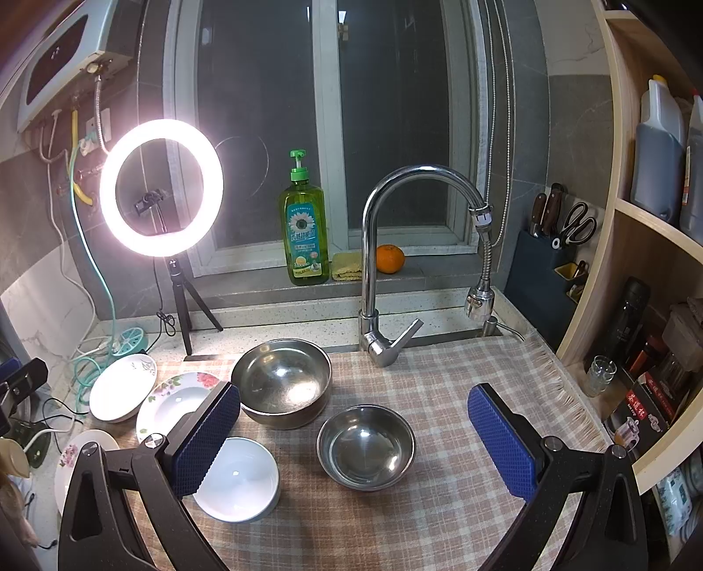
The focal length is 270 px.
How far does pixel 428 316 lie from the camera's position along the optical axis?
61.8 centimetres

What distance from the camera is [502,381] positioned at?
403 mm

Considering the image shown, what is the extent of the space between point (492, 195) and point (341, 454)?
647mm

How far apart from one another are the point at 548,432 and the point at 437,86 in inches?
30.84

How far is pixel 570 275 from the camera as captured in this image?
0.447 meters

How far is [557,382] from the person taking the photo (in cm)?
38.0

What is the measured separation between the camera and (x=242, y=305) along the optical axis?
596mm

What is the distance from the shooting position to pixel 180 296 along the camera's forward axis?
1.597ft

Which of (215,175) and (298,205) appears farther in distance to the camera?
(298,205)

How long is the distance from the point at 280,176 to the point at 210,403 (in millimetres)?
614

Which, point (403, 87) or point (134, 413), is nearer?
point (134, 413)

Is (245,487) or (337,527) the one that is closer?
(337,527)

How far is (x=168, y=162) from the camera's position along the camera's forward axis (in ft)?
1.582

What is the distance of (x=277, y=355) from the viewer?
40.2 cm

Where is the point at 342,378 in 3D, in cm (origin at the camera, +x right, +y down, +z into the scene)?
(-1.7, 12.1, 43.4)

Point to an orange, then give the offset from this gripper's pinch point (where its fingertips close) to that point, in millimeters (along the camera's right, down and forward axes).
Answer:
(390, 258), offset (82, -137, 462)

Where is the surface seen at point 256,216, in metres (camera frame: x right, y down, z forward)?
(-0.241, -0.219, 0.624)

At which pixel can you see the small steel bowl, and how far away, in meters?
(367,445), 0.305 meters

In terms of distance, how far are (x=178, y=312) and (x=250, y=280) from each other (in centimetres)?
19.5

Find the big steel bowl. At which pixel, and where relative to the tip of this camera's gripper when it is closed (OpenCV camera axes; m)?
(281, 380), offset (-0.109, 0.078, 0.260)
